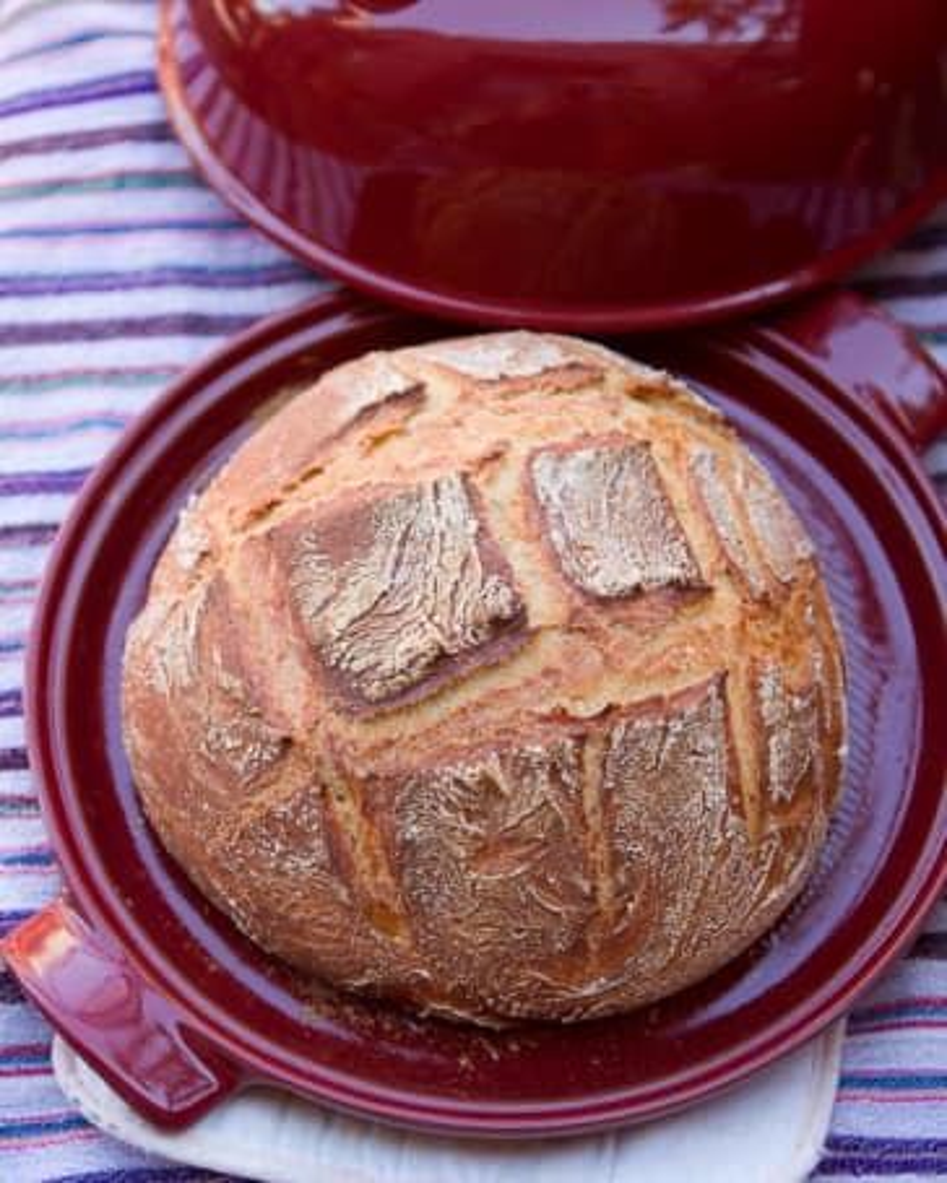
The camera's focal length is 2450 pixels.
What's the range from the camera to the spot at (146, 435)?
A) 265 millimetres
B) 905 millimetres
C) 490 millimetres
B) 905 millimetres
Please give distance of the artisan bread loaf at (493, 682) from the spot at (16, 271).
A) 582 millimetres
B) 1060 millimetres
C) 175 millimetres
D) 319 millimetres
D) 319 millimetres
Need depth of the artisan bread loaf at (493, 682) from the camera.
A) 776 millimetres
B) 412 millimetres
A) 776 millimetres
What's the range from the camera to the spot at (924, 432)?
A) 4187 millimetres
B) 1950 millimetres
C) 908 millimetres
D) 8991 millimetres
C) 908 millimetres
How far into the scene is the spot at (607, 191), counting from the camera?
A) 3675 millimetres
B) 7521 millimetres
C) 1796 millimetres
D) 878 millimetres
D) 878 millimetres
